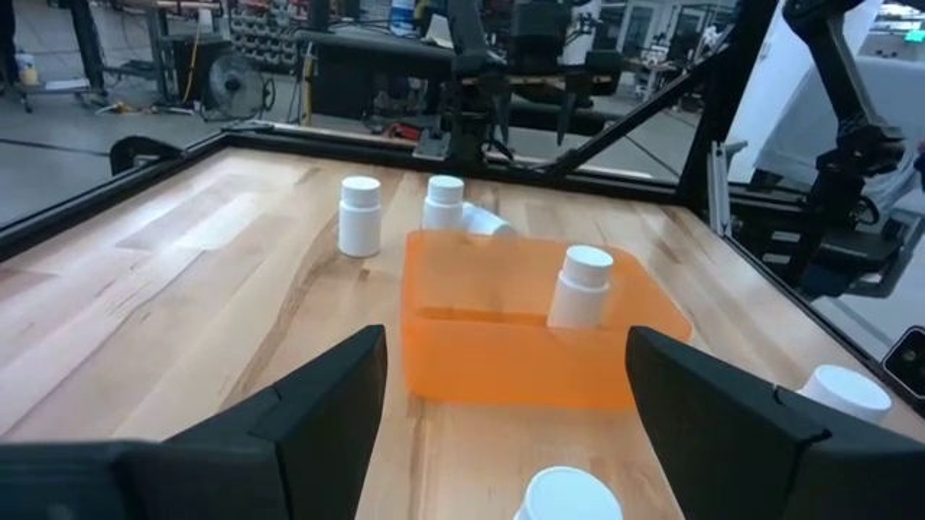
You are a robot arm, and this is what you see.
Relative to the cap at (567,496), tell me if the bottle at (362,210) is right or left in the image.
left
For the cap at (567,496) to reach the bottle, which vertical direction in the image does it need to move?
up
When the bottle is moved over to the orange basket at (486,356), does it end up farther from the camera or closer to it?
closer
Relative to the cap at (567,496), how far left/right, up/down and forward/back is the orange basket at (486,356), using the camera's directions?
0.025 metres to the left, 0.030 metres up and 0.111 metres forward
